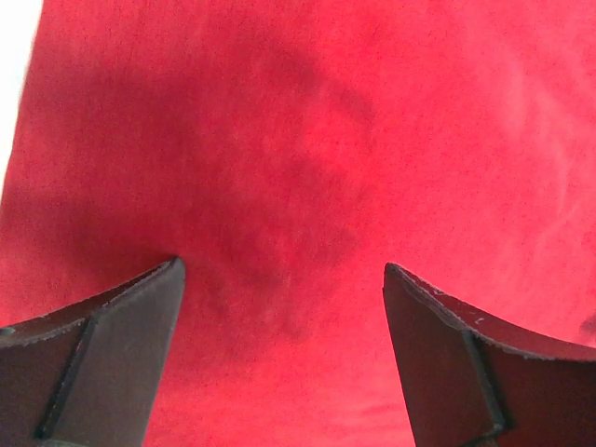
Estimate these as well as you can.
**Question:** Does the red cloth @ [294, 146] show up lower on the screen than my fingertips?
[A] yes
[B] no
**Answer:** [B]

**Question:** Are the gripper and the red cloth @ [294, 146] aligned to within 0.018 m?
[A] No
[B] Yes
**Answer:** [A]

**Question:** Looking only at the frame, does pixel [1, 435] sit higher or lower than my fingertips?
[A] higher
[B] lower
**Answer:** [B]

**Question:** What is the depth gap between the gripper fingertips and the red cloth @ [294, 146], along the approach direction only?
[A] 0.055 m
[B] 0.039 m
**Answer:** [B]

